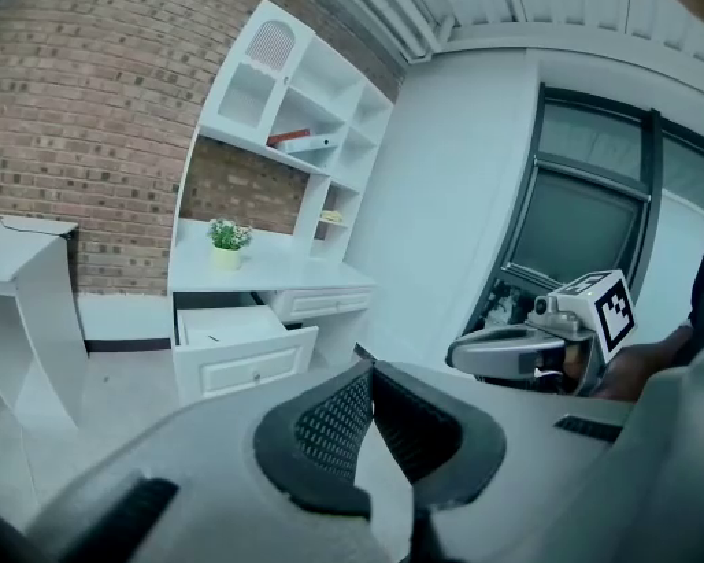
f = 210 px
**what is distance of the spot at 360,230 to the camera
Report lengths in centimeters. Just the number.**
165.7

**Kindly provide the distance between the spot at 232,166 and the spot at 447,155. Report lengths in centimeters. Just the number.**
134.6

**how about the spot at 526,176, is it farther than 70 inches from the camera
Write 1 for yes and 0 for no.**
0

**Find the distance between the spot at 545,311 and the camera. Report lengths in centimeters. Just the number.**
17.2

